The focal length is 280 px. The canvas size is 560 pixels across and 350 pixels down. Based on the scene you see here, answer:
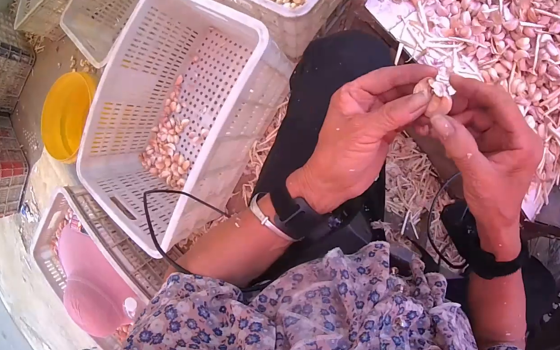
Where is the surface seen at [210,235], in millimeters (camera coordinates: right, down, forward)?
(-71, 60, 269)

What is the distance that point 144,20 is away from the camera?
0.531 metres

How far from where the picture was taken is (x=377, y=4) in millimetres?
381

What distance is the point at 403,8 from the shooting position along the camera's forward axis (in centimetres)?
38.3

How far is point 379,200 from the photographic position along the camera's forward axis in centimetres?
36.1

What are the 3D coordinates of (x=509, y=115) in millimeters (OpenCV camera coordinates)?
(146, -38, 131)

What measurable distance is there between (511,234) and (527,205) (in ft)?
1.303

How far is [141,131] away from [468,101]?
84.1cm

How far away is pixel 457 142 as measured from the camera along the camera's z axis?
15.2 centimetres

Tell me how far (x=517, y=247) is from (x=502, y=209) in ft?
0.189

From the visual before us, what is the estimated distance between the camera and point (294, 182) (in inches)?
9.14

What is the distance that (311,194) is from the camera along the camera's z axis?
0.740ft

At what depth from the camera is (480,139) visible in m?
0.183

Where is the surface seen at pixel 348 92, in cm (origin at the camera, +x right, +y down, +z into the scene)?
(5.3, -6.6, 20.8)

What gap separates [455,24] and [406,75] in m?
0.333

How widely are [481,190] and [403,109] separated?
0.080m

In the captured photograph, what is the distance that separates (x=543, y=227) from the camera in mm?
364
